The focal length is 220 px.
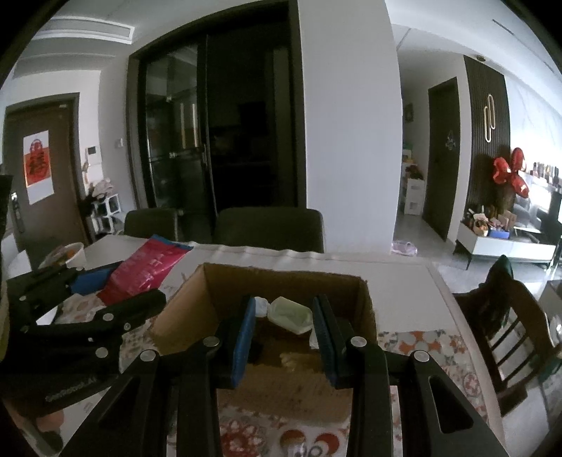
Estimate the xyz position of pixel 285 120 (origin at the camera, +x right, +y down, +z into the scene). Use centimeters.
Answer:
(0.2, -81.1, 128.8)

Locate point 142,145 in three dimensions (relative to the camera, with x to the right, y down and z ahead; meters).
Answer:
(-1.275, -0.868, 1.484)

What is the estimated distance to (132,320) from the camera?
9.3 centimetres

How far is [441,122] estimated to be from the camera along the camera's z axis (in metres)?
2.03

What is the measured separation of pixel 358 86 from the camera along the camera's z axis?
38.09 inches

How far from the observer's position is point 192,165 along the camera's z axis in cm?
152.4

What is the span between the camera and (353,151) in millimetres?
1155

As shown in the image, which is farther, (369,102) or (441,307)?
(369,102)

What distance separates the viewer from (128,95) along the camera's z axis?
1196 millimetres

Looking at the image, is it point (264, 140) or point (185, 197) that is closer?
point (264, 140)

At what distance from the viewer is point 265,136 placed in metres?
1.38

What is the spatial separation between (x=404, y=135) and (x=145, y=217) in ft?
13.58

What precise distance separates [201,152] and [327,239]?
1.13 m

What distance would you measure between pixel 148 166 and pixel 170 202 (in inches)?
16.12

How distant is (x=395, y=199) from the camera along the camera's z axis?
122.4cm

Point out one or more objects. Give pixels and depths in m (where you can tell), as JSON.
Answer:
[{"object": "patterned cloth", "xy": [415, 343], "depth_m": 0.309}, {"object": "bowl", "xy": [67, 255]}, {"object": "wooden chair", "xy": [509, 316]}, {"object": "box", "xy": [365, 299], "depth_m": 0.234}, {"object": "pale green wrapped snack", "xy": [290, 315], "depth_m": 0.127}]

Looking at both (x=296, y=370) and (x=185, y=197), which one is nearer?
(x=296, y=370)

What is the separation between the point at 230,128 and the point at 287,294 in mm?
1455
